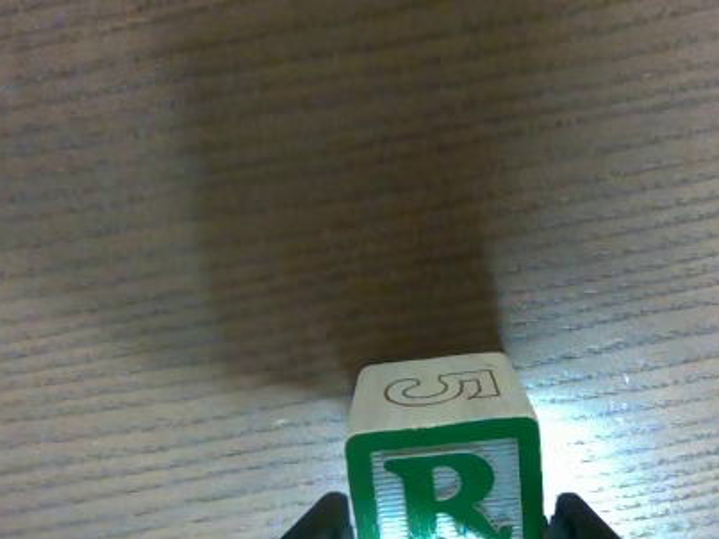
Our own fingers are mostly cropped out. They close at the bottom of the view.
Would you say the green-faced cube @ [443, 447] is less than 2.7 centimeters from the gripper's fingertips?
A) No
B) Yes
B) Yes
